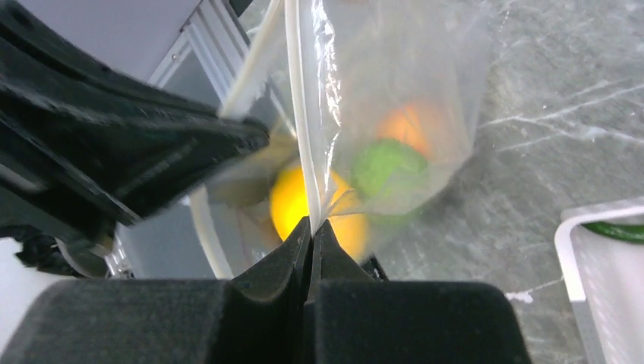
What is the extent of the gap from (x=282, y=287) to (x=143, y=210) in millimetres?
137

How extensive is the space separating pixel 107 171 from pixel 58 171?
2.0cm

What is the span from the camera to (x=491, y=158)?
0.347m

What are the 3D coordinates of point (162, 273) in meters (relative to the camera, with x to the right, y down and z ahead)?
(-0.325, 0.183, 0.645)

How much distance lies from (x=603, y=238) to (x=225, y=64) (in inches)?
20.46

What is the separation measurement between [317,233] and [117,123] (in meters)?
0.099

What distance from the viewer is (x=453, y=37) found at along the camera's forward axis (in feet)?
1.149

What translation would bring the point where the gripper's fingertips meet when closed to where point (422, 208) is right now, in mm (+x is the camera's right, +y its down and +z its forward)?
(116, 14, 236)

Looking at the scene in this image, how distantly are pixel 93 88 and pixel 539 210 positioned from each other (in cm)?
37.5

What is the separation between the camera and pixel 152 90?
0.162m

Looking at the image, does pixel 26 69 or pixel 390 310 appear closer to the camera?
pixel 390 310

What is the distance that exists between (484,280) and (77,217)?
370mm

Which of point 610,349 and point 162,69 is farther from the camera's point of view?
point 162,69

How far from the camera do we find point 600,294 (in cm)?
31.1

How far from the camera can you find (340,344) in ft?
0.096

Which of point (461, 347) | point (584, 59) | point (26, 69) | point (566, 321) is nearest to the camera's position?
point (461, 347)

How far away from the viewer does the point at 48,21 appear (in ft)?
1.380

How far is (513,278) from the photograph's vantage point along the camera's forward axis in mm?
348

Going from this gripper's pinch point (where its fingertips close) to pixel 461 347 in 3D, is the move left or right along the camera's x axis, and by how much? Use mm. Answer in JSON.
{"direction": "right", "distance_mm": 18}

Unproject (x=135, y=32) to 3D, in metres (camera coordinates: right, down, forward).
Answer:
(-0.296, -0.227, 0.502)

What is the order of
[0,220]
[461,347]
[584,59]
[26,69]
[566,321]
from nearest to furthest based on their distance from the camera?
[461,347], [26,69], [0,220], [584,59], [566,321]

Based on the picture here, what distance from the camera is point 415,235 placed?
0.395 m

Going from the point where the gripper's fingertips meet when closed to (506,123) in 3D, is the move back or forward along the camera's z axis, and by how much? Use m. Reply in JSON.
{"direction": "forward", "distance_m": 0.188}

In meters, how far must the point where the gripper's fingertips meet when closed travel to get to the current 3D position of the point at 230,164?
0.067

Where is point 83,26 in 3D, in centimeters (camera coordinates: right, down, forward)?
(-33.7, -21.3, 44.9)

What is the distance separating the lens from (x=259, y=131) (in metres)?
0.181
